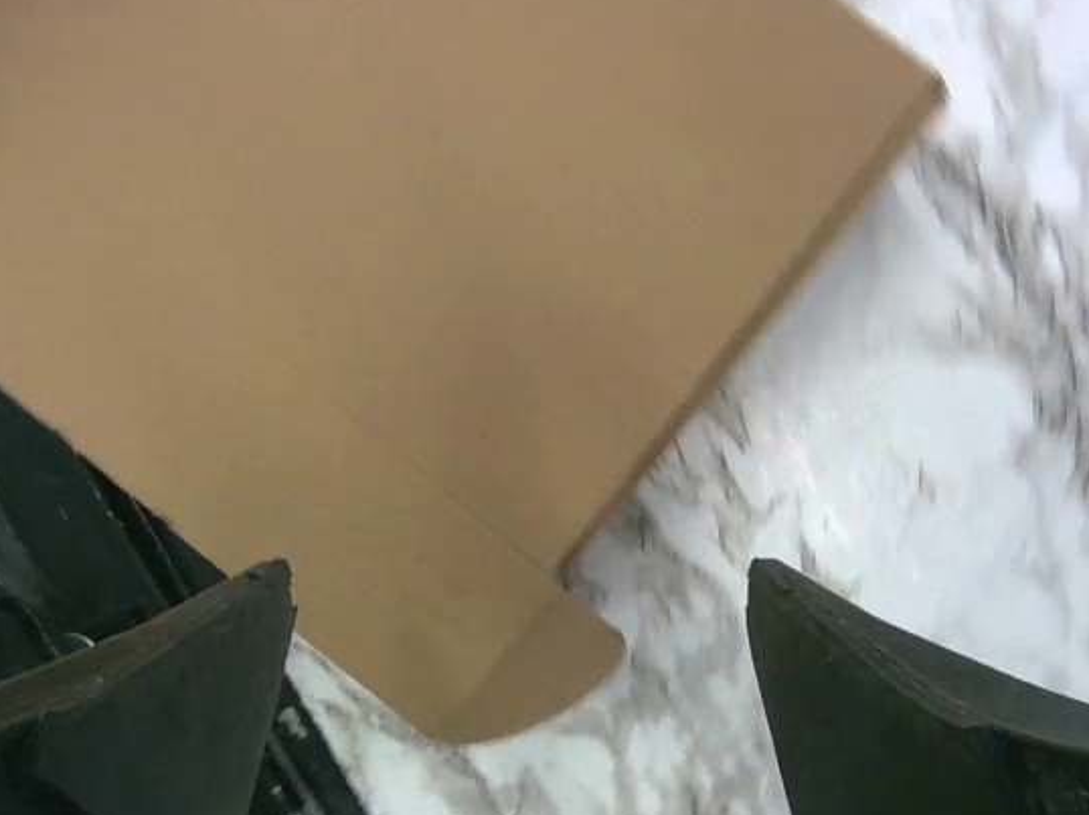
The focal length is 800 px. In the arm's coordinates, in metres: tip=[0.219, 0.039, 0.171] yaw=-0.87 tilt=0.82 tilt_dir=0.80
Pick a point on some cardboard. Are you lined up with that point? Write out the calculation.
Cardboard: pixel (371, 274)
Going straight down, the gripper lands at: (557, 530)
Error right in the image ~ -0.054 m
Error up in the image ~ 0.074 m
Image right, in the arm's axes = (cos(yaw), sin(yaw)) = (cos(-0.87), sin(-0.87)) = (0.645, -0.764)
Image up, in the arm's axes = (-sin(yaw), cos(yaw)) = (0.764, 0.645)
Move = error right * image right + error up * image up = -0.054 * (0.645, -0.764) + 0.074 * (0.764, 0.645) = (0.022, 0.089) m
Goal = tip + move = (0.219, 0.039) + (0.022, 0.089) = (0.241, 0.128) m
Length of the move = sqrt(0.022**2 + 0.089**2) = 0.092 m
Lined up (within 0.02 m)? 0.092 >= 0.02, so no
